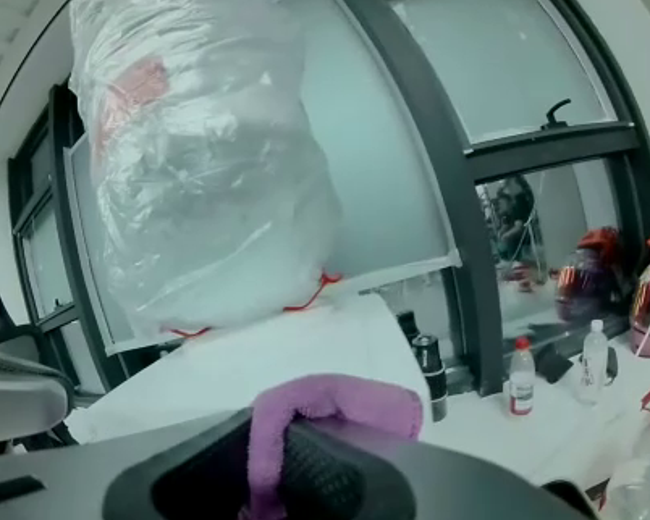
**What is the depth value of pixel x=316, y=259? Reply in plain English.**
Seen from the camera, pixel x=316, y=259 lies at a depth of 8.6 inches.

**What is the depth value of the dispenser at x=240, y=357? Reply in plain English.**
Seen from the camera, the dispenser at x=240, y=357 lies at a depth of 7.0 inches.

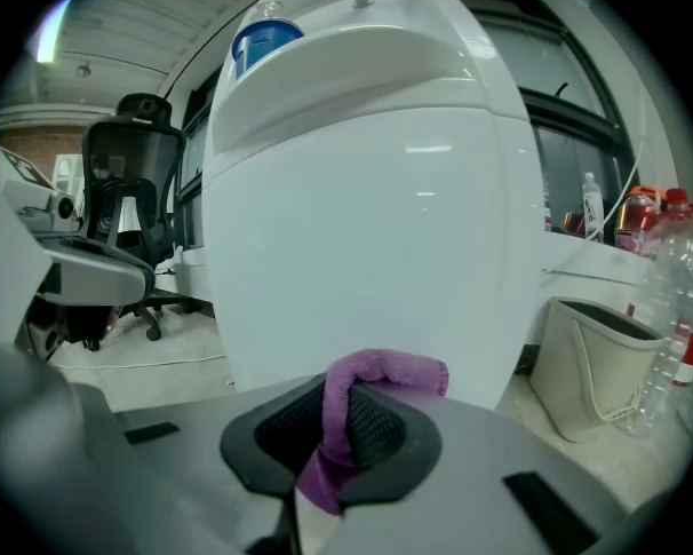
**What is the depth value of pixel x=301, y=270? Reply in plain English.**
Seen from the camera, pixel x=301, y=270 lies at a depth of 4.4 inches.

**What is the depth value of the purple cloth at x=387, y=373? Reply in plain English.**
Seen from the camera, the purple cloth at x=387, y=373 lies at a depth of 3.5 inches.

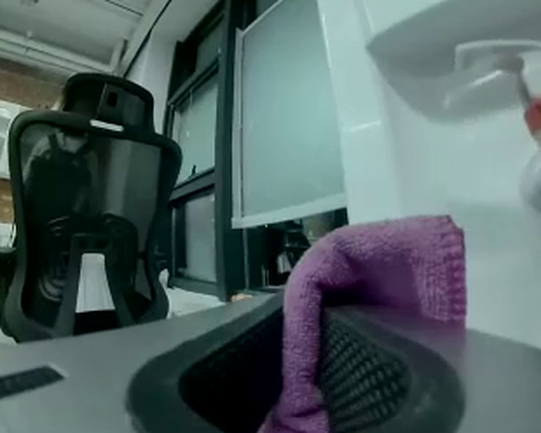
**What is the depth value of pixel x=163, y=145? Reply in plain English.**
Seen from the camera, pixel x=163, y=145 lies at a depth of 31.7 inches.

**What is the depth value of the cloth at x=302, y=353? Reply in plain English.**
Seen from the camera, the cloth at x=302, y=353 lies at a depth of 3.9 inches.

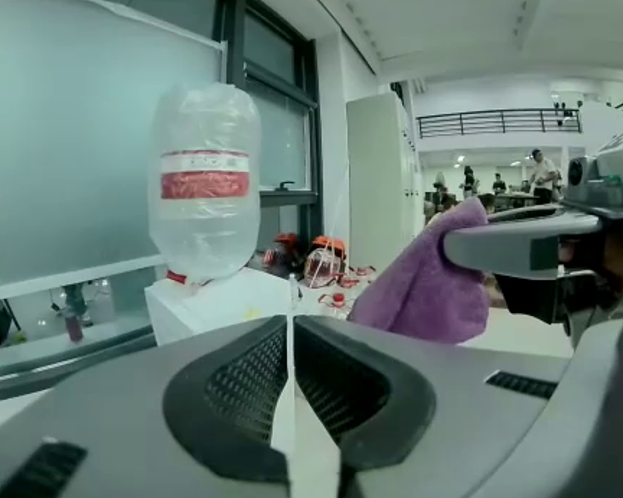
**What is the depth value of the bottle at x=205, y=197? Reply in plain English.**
Seen from the camera, the bottle at x=205, y=197 lies at a depth of 15.1 inches.

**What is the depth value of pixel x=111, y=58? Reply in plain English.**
Seen from the camera, pixel x=111, y=58 lies at a depth of 17.8 inches.

